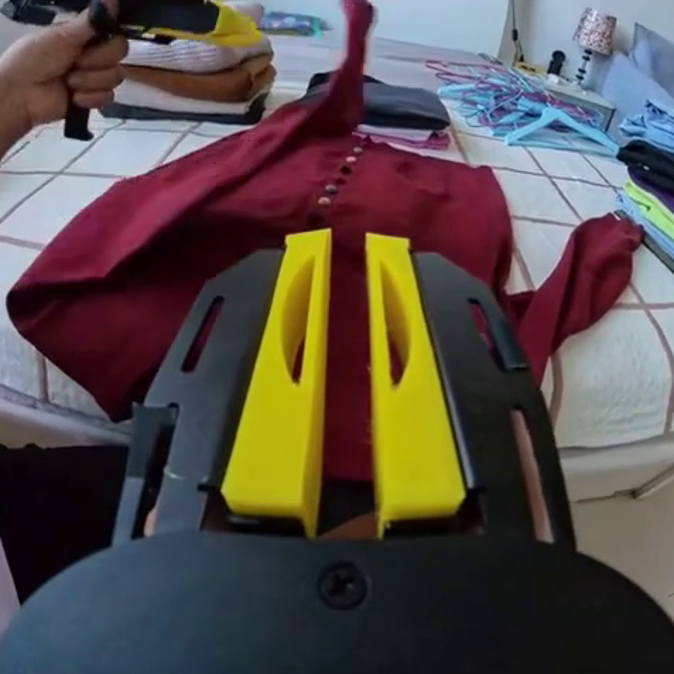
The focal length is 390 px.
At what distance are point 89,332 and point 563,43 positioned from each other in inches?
104.33

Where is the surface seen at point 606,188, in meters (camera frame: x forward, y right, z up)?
(0.664, 0.562, 0.294)

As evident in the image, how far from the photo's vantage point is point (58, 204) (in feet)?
1.495

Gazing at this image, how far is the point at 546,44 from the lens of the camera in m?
1.687

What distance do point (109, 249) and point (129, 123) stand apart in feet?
1.556

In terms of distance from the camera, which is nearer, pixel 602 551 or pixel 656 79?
pixel 602 551

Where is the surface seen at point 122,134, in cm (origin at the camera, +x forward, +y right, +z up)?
(61.7, -41.1, 36.8)

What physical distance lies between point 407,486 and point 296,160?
0.563 meters

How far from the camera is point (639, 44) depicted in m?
1.468

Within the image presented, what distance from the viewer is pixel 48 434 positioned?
0.398 meters

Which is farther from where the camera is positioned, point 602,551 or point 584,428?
point 602,551

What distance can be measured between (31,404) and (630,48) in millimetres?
3012

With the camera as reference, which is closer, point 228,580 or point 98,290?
point 228,580

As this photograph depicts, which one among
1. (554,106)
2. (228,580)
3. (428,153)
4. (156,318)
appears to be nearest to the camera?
(228,580)

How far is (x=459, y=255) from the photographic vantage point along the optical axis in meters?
0.424

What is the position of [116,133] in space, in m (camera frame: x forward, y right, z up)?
(0.622, -0.428, 0.376)

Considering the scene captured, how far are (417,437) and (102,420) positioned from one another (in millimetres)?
393

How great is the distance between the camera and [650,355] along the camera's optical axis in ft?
1.233

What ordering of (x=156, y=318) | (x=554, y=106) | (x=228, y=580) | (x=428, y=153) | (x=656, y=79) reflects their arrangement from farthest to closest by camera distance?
(x=656, y=79) > (x=554, y=106) > (x=428, y=153) > (x=156, y=318) > (x=228, y=580)

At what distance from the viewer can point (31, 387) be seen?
0.349 m

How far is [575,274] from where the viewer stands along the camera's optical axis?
1.354 ft

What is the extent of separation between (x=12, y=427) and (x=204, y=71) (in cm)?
65.5

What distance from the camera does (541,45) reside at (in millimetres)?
1698
